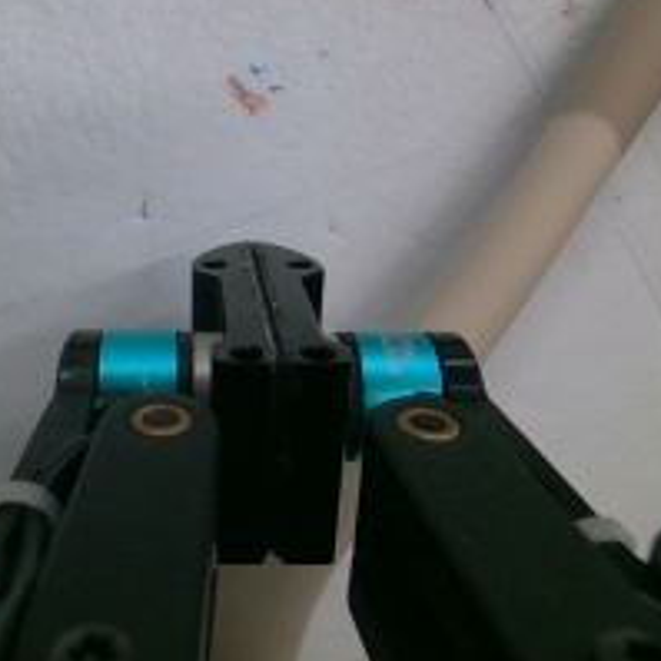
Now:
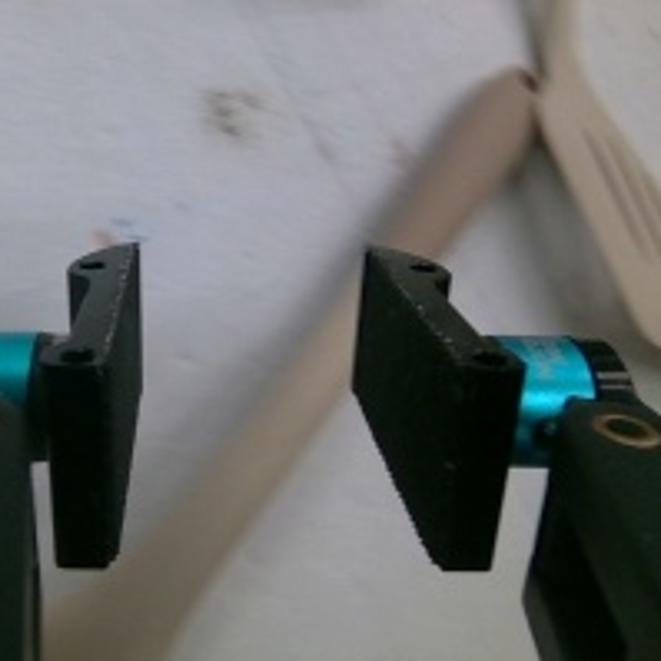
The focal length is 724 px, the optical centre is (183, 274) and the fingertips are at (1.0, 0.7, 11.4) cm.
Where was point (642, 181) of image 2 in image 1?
out of view
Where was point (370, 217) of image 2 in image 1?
[539, 77]
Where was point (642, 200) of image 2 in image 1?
out of view
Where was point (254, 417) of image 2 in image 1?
[416, 301]
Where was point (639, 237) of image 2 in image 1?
out of view
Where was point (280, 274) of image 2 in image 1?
[441, 138]
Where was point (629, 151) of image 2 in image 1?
out of view
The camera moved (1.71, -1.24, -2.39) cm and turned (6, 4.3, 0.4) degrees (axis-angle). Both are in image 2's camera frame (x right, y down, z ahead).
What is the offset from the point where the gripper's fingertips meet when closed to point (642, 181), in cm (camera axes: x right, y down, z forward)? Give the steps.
Match in image 1: out of view, so can't triangulate
Depth ≈ 23.7 cm
Right of the camera ≈ 15.2 cm
Down from the camera ≈ -3.1 cm
From the fingertips = (right, down, depth) - fingertips = (15.2, -3.1, 23.7) - (1.0, 0.7, 11.4) = (14.2, -3.8, 12.3) cm
Between the fingers? no
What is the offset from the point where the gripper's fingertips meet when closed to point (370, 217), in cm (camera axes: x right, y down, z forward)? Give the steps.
Match in image 1: (539, 77)
Lens distortion: small
Corrected for the turn = (539, 77) rotated by (-6, -4.3, -0.4) degrees = (466, 159)
Parallax in x = 466 - 370 = 96 px
Pixels from centre = 466 - 183 = 283 px
Depth = (focal length × move right - pixels from centre × move ahead) / parallax = (724 × 1.71 - 283 × (-2.39)) / 96 = (1238.04 - (-676.37)) / 96 = 1914.41 / 96 = 19.9 cm
Right of the camera = (x - centre x) × depth / focal length = (370 - 183) × 19.9 / 724 = 5.1 cm
Down from the camera = (y - centre y) × depth / focal length = (217 - 274) × 19.9 / 724 = -1.6 cm
From the fingertips = (right, down, depth) - fingertips = (5.1, -1.6, 19.9) - (1.0, 0.7, 11.4) = (4.1, -2.3, 8.5) cm
Between the fingers? no
